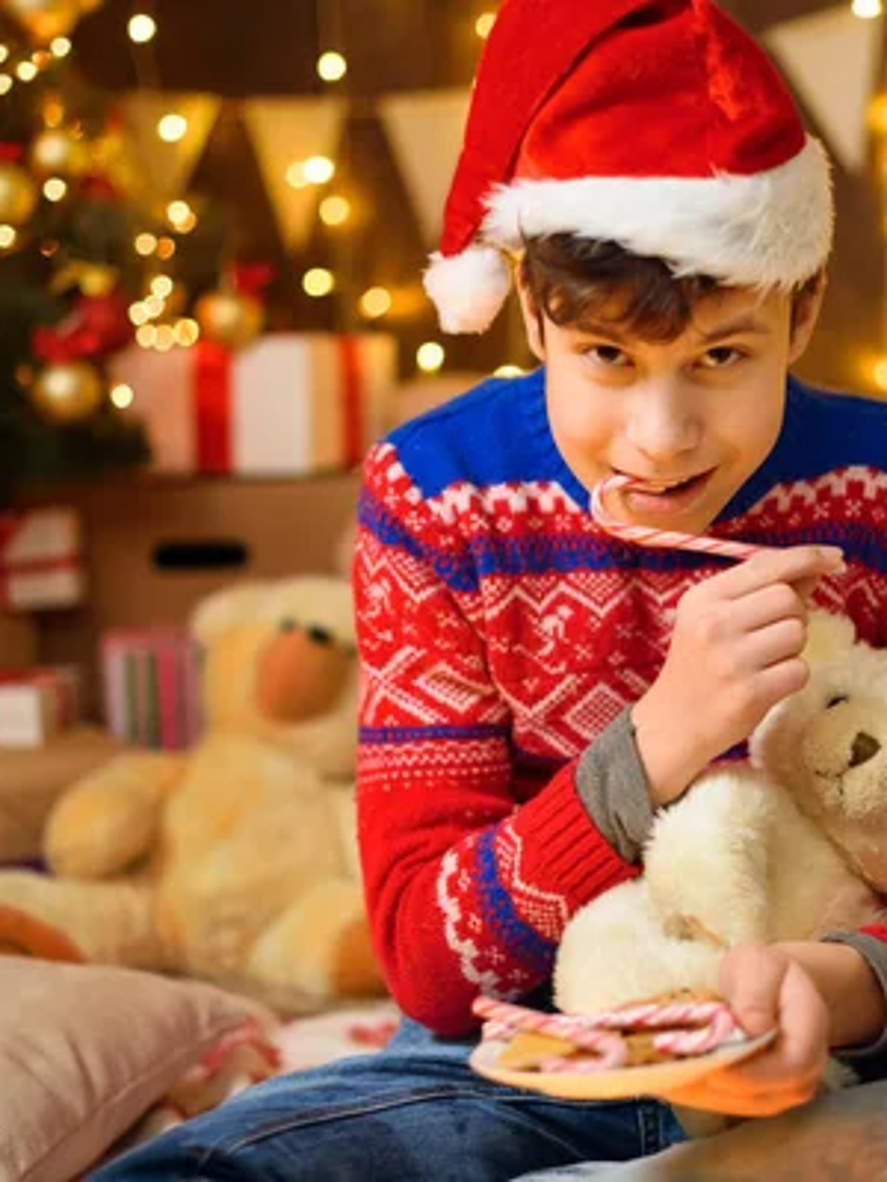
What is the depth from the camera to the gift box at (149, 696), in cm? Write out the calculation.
Edges: (152, 627), (153, 749)
Real size across the view ≈ 15.5 cm
Apparent size = √((153 - 152)² + (749 - 627)²) = 122 px
Focal length ≈ 2080 px
Depth = focal length × real size / apparent size = 2080 × 15.5 / 122 = 264.3 cm
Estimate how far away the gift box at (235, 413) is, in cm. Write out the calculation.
Edges: (112, 382), (394, 382)
Real size across the view ≈ 37.5 cm
Apparent size = 394 - 112 = 282 px
Depth = focal length × real size / apparent size = 2080 × 37.5 / 282 = 276.6 cm
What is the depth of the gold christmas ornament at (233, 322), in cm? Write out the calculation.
Edges: (194, 316), (264, 316)
Real size across the view ≈ 9.2 cm
Apparent size = 264 - 194 = 70 px
Depth = focal length × real size / apparent size = 2080 × 9.2 / 70 = 273.4 cm
